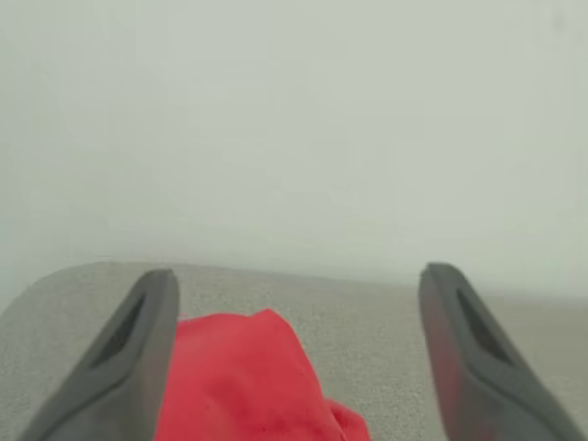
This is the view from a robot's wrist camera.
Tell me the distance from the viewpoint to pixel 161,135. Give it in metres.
approximately 0.454 metres

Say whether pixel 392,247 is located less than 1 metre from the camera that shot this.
yes

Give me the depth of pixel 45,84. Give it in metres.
approximately 0.423 metres

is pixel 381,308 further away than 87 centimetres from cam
no

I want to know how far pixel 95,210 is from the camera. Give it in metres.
approximately 0.490 metres

